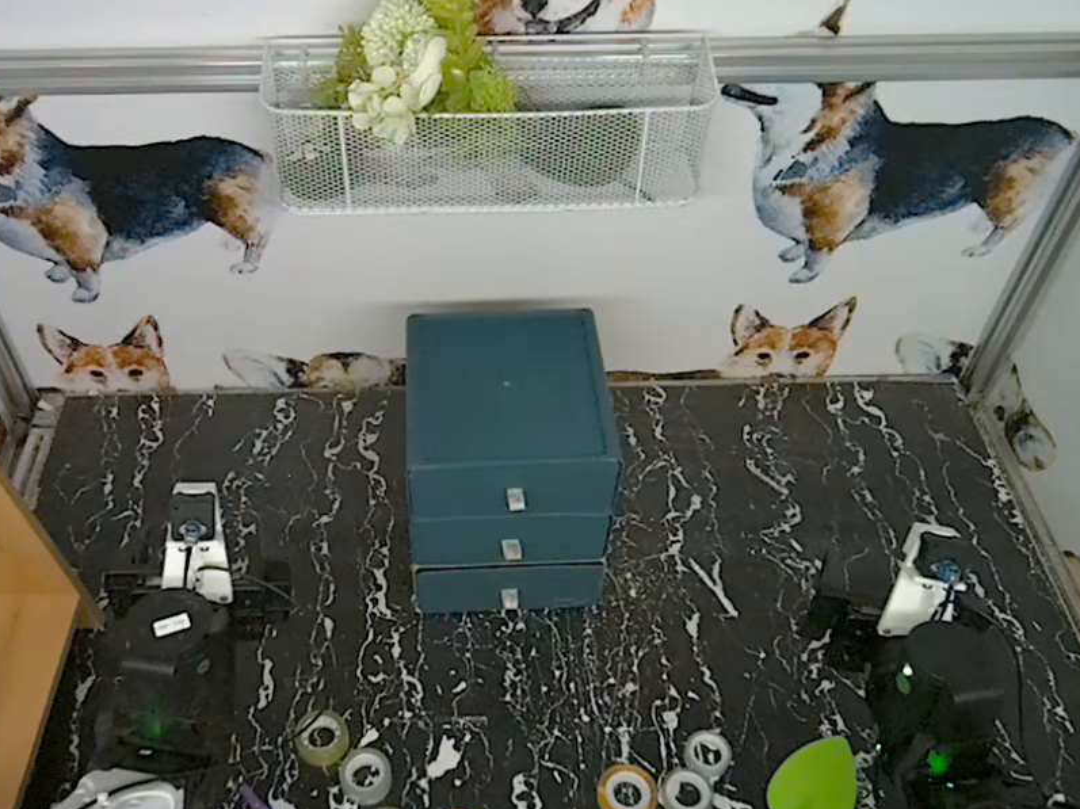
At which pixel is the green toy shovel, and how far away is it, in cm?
(812, 797), 91.4 cm
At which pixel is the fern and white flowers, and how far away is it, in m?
(403, 60), 0.806 m
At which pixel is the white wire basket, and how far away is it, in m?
(596, 123), 0.862 m
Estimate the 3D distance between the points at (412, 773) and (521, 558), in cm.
22.0
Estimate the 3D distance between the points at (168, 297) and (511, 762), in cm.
64.3
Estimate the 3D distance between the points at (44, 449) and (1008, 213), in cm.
113.1
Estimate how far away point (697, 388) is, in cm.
125.4
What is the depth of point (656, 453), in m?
1.18
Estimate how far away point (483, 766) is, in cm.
93.0
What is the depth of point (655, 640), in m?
1.02
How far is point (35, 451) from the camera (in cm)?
121.5
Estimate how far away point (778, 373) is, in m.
1.28
